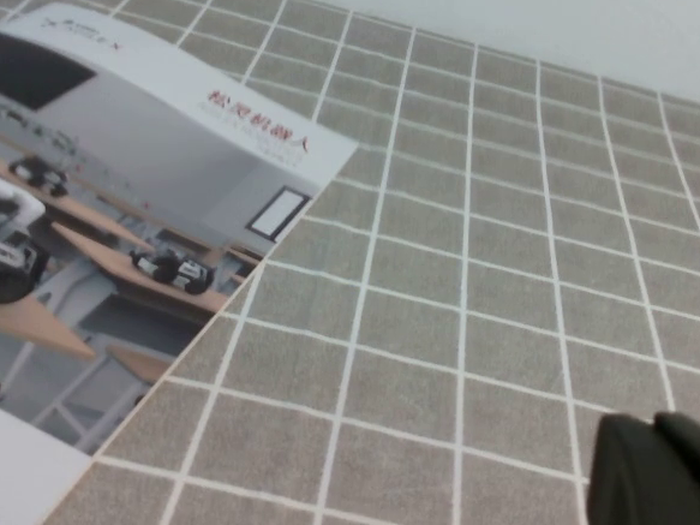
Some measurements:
If you measured from the camera, would the spot at (x=687, y=314) or the spot at (x=446, y=499) be closer? The spot at (x=446, y=499)
If you measured from the camera, would the spot at (x=228, y=155) or the spot at (x=138, y=227) be closer? The spot at (x=138, y=227)
If you measured from the camera, would the spot at (x=37, y=299) or the spot at (x=536, y=318) be closer? The spot at (x=37, y=299)
Along the viewing direction, how far away is the spot at (x=142, y=84)? 399 millimeters
